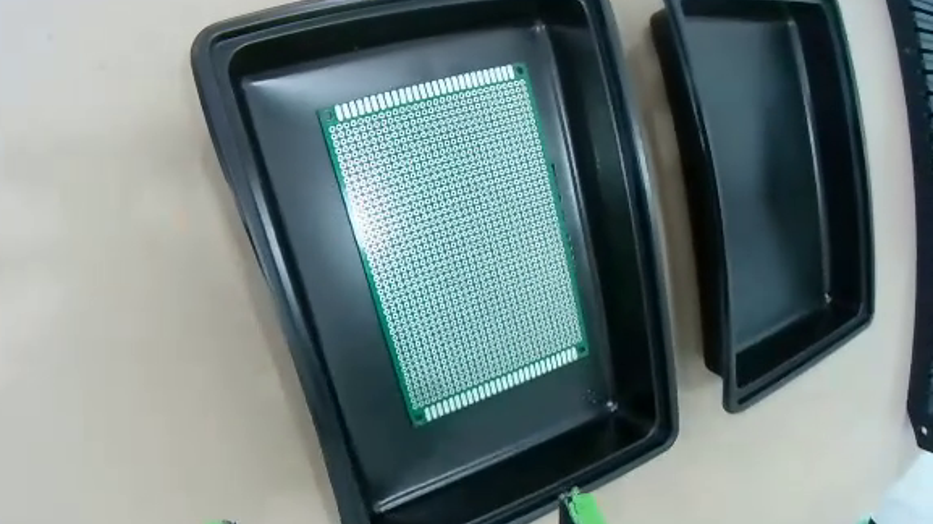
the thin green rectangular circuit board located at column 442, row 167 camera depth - 20 cm.
